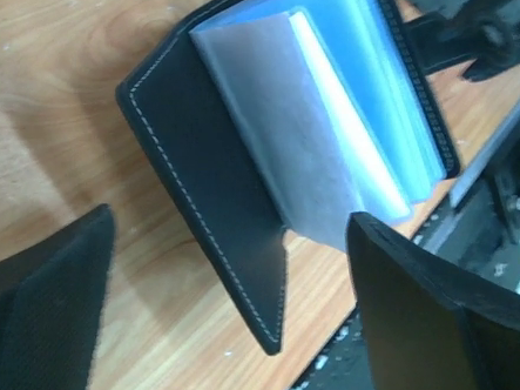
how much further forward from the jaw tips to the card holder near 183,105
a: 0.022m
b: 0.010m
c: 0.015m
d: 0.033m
d

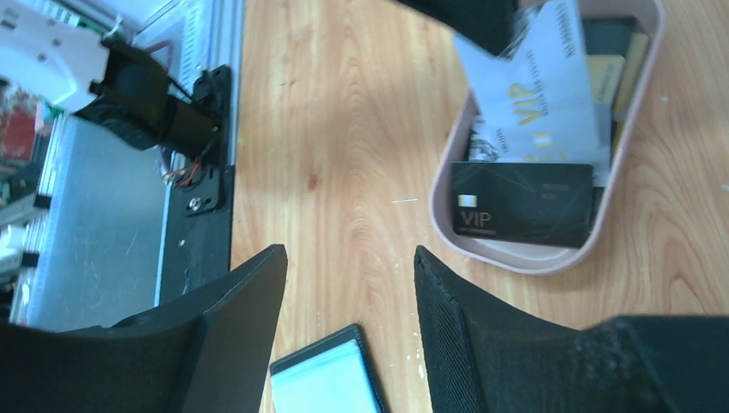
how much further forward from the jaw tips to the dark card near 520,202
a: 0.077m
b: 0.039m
a

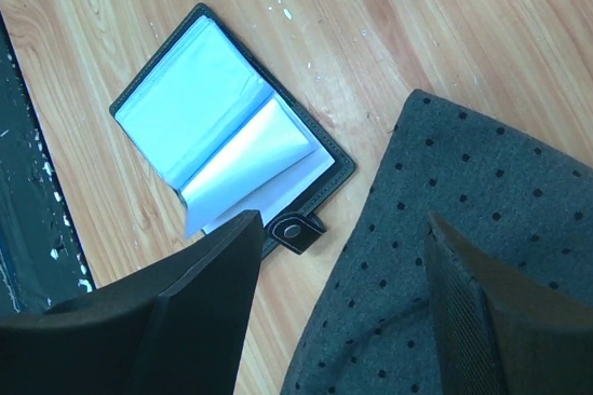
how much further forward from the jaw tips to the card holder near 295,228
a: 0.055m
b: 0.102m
a

